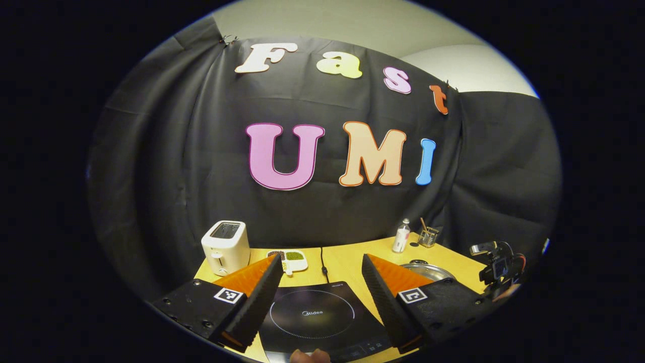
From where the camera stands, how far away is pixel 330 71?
1.846 ft

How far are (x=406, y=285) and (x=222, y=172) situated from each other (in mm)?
660

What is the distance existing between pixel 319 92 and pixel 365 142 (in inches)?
12.23

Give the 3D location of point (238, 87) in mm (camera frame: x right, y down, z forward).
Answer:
(-359, -464, 496)

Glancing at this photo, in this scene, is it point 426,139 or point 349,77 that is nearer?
point 349,77

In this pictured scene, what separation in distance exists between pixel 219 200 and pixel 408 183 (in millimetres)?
883

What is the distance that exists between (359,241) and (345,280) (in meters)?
0.33

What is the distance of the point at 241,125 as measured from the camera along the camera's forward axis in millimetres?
528

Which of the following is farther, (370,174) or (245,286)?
(370,174)

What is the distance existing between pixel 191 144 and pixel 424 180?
115.6cm

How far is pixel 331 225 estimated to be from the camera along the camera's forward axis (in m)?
0.69

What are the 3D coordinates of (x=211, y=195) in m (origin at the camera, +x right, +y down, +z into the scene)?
(-0.454, 0.056, 0.546)

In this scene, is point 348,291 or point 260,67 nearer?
point 348,291

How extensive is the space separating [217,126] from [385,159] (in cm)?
72.8

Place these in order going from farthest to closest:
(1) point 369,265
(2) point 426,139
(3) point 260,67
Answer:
(2) point 426,139 → (3) point 260,67 → (1) point 369,265

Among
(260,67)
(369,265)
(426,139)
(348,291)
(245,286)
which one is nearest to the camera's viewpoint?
(245,286)

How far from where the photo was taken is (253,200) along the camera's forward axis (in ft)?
1.94

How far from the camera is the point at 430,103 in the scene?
688 mm

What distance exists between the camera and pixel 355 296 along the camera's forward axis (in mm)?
322

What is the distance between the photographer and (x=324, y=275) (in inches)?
18.71

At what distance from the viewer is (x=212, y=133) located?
0.51 meters

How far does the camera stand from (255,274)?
0.10 metres

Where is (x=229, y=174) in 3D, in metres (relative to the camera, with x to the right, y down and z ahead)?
(-0.364, -0.043, 0.550)
